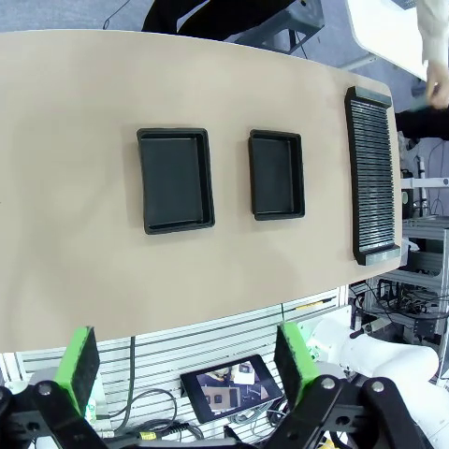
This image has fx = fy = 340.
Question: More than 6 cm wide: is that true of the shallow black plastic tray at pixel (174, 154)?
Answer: Yes

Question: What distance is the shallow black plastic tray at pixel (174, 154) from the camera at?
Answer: Approximately 63.2 cm

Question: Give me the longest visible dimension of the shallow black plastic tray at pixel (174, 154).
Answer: Approximately 18.9 cm

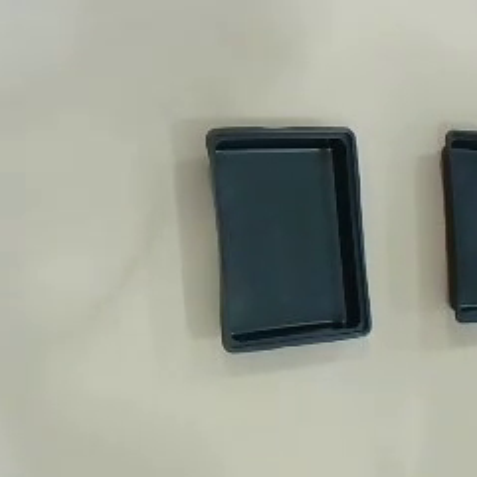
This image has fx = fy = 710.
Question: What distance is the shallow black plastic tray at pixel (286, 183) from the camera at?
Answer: Approximately 63.2 cm

